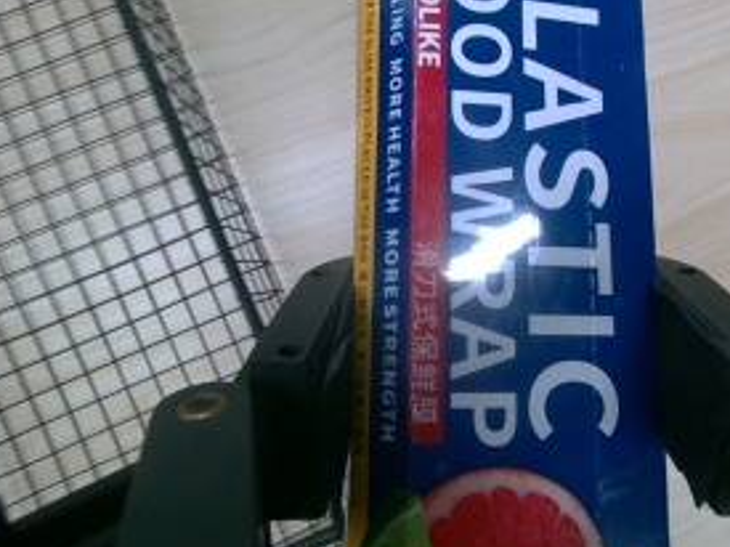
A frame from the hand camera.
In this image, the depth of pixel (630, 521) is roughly 3 inches.
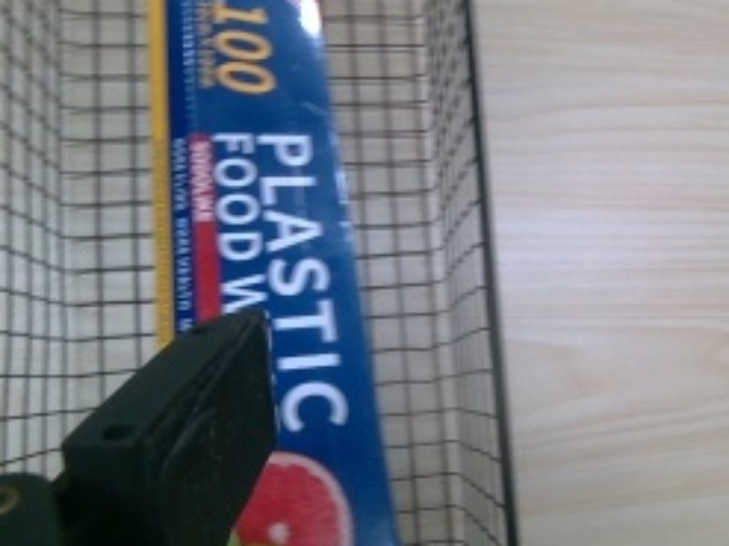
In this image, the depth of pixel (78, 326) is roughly 10 inches.
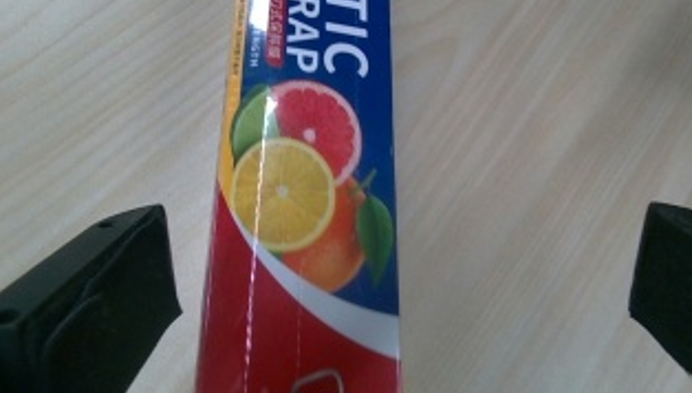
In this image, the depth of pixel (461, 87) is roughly 8 inches.
